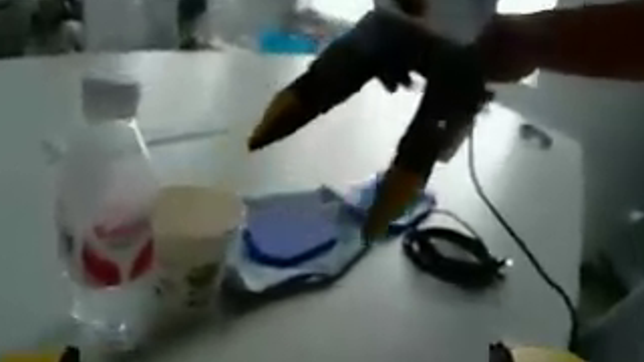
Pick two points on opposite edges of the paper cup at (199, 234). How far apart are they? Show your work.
Actual size ~ 9.5 cm
Endpoints: (199, 188), (199, 314)
Size in the image = 314 - 188 = 126 px
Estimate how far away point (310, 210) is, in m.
0.484
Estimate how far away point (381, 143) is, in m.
0.803
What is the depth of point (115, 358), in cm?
25.2
